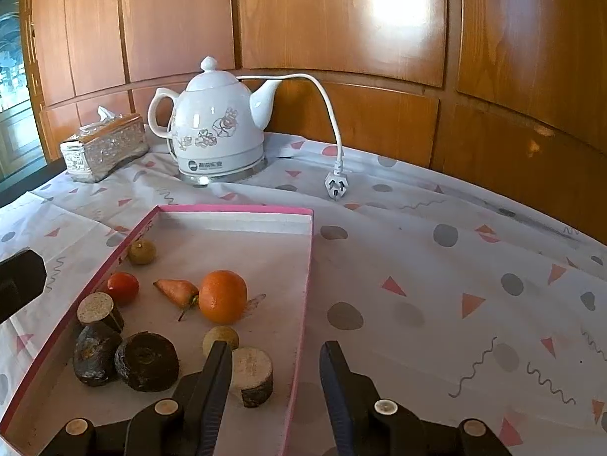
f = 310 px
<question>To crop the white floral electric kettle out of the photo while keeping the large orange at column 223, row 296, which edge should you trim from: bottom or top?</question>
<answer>Top</answer>
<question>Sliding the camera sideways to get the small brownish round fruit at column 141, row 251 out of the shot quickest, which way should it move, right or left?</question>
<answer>Right</answer>
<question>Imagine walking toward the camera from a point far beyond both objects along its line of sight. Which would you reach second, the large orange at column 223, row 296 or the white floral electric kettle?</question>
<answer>The large orange</answer>
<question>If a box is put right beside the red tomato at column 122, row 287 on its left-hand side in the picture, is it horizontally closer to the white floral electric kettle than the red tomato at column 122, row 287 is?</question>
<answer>No</answer>
